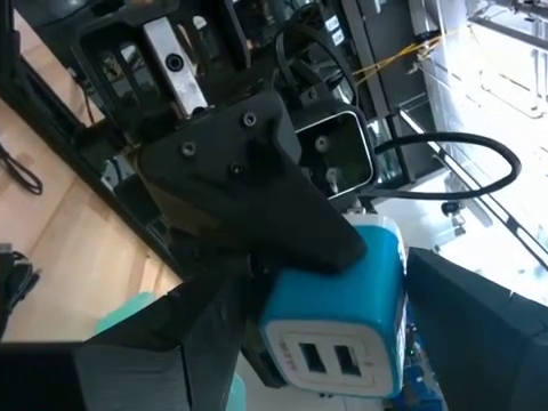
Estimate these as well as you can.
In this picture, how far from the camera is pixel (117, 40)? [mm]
I'd estimate 135 mm.

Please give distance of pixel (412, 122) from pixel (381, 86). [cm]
My estimate is 76.1 cm.

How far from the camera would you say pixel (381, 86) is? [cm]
Roughly 477.4 cm from the viewpoint.

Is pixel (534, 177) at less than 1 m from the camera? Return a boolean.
False

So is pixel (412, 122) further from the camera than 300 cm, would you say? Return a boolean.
True

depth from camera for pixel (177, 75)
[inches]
5.3 in.

